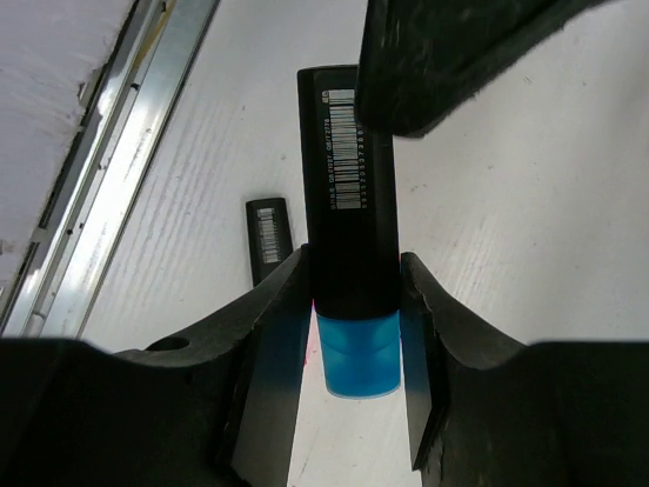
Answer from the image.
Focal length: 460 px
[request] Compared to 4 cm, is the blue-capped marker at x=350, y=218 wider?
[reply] No
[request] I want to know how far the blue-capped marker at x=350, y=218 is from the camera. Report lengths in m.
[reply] Roughly 0.131 m
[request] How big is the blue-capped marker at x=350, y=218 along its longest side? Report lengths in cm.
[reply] Roughly 10.3 cm
